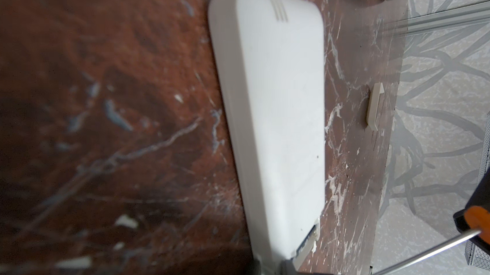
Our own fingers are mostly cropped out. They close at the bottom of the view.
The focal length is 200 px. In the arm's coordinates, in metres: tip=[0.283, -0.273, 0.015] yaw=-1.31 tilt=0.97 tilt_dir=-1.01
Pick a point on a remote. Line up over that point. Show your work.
Remote: pixel (270, 122)
Spot straight below the gripper: (269, 272)
Offset right in the image ≈ -0.009 m
Offset up in the image ≈ 0.068 m
Image right, in the arm's axes = (cos(yaw), sin(yaw)) = (cos(-1.31), sin(-1.31)) = (0.258, -0.966)
Image up, in the arm's axes = (-sin(yaw), cos(yaw)) = (0.966, 0.258)
Move = offset right × image right + offset up × image up = -0.009 × (0.258, -0.966) + 0.068 × (0.966, 0.258) = (0.063, 0.026) m
Goal = tip + move = (0.283, -0.273) + (0.063, 0.026) = (0.346, -0.247) m
Length of the move = √(0.063² + 0.026²) = 0.068 m
Already lined up (within 0.02 m)? 0.068 ≥ 0.02, so no
